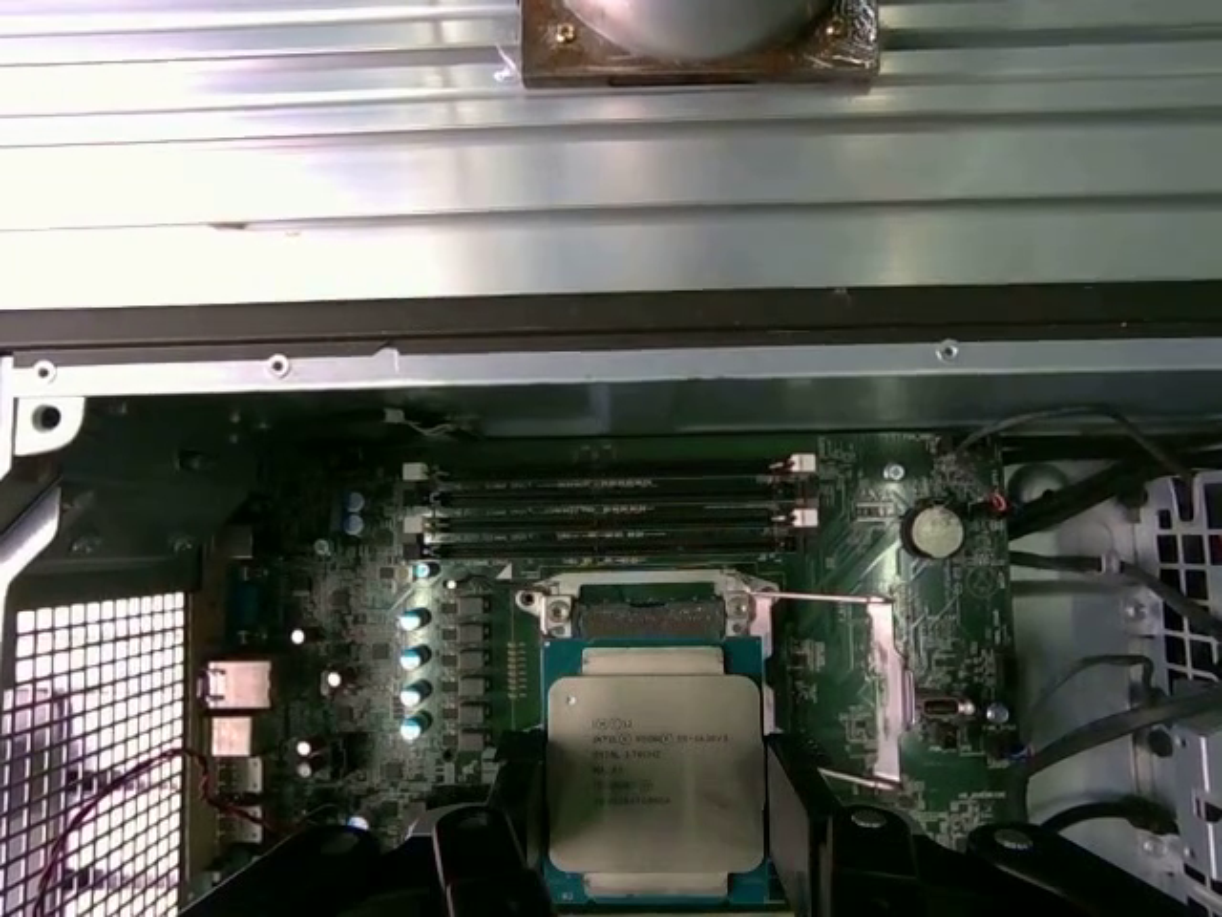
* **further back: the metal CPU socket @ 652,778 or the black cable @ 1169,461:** The black cable.
